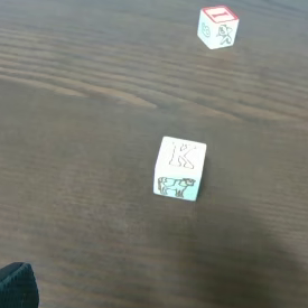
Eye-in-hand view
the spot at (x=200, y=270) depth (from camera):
8.7 in
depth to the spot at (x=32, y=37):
14.5 in
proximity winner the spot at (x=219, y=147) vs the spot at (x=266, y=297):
the spot at (x=266, y=297)
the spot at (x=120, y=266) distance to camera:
8.8 in
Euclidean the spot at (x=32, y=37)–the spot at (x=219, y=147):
8.5 in
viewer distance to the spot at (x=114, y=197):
10.0 in
